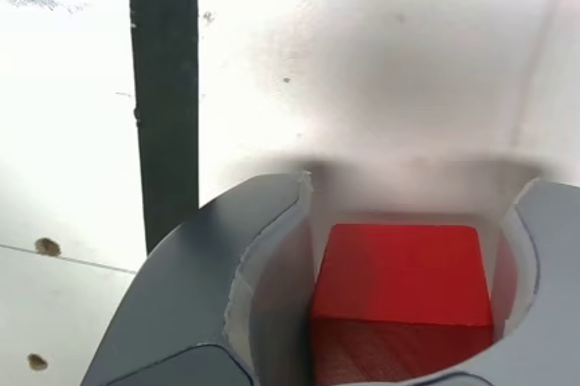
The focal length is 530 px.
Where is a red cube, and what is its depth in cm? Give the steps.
Position in the image: (399, 312)
Endpoints: (310, 307), (487, 294)
Size in pixels = √((487 - 310)² + (307 - 294)²) = 177 px
Physical size ≈ 4.0 cm
Depth = focal length · physical size / size in pixels = 530 · 4.0 / 177 = 12.0 cm
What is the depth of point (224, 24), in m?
0.144
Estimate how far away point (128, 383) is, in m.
0.072
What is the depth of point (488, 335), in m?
0.114
